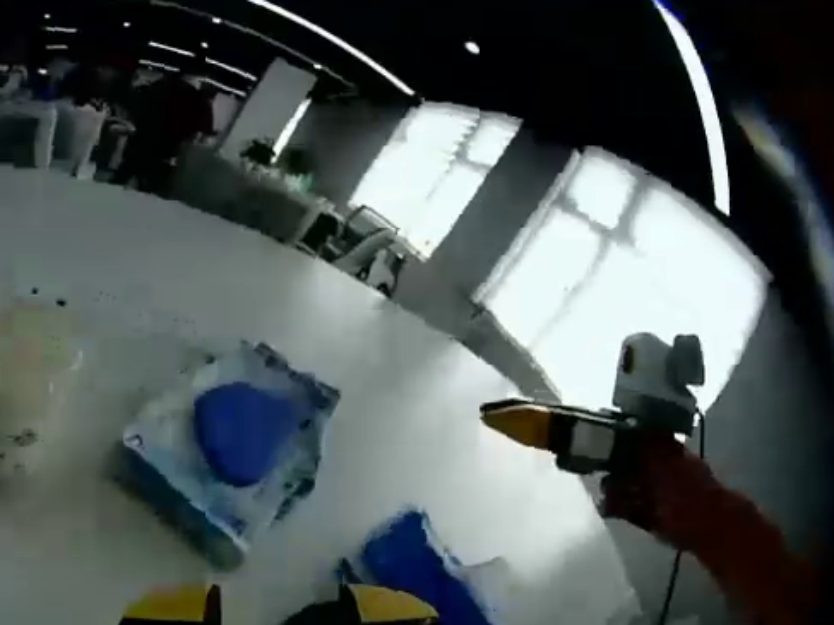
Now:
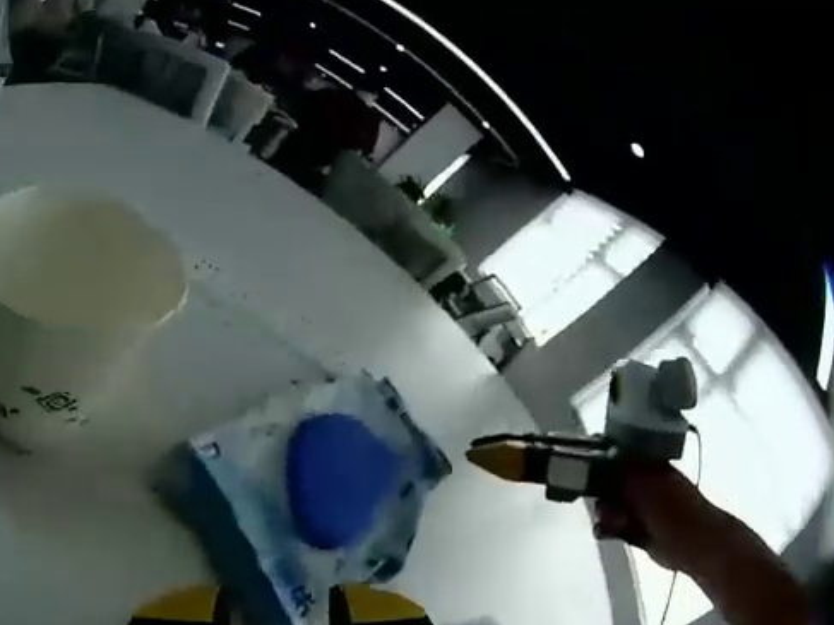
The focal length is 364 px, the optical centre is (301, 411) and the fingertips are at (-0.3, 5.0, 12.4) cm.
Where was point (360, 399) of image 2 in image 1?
[243, 366]
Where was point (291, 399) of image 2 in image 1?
[182, 387]
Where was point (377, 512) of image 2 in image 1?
[283, 448]
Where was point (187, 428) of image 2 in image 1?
[117, 429]
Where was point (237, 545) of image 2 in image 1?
[176, 500]
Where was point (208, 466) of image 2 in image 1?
[139, 452]
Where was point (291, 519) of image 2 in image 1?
[212, 471]
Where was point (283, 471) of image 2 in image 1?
[195, 439]
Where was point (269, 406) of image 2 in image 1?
[165, 398]
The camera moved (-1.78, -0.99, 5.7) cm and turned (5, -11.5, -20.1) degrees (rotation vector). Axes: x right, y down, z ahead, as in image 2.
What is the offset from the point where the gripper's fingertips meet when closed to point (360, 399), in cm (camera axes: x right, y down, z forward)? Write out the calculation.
Same point in image 1: (243, 366)
Lens distortion: small
Corrected for the turn = (243, 366) rotated by (-5, 11.5, 20.1) degrees = (328, 393)
Disparity in x = 328 - 360 = -32 px
Pixels from centre = 328 - 301 = 27 px
Depth = (focal length * move right - pixels from centre * move ahead) / disparity = (364 * (-1.78) - 27 * 5.7) / (-32) = (-647.92 - 153.9) / (-32) = -801.82 / (-32) = 25.1 cm
Right of the camera = (x - centre x) * depth / focal length = (360 - 301) * 25.1 / 364 = 4.1 cm
Down from the camera = (y - centre y) * depth / focal length = (399 - 411) * 25.1 / 364 = -0.8 cm
From the fingertips = (right, down, depth) - fingertips = (4.1, -0.8, 25.1) - (-0.3, 5.0, 12.4) = (4.4, -5.8, 12.7) cm
Between the fingers? no
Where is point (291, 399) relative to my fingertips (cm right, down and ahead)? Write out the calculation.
Same point in image 1: (182, 387)
Lens distortion: too large to triangulate
Depth by eye ≈ 21.1 cm
Right of the camera = (x - centre x) * depth / focal length = (291 - 301) * 21.1 / 364 = -0.6 cm
Down from the camera = (y - centre y) * depth / focal length = (399 - 411) * 21.1 / 364 = -0.7 cm
From the fingertips = (right, down, depth) - fingertips = (-0.6, -0.7, 21.1) - (-0.3, 5.0, 12.4) = (-0.3, -5.7, 8.7) cm
Between the fingers? no
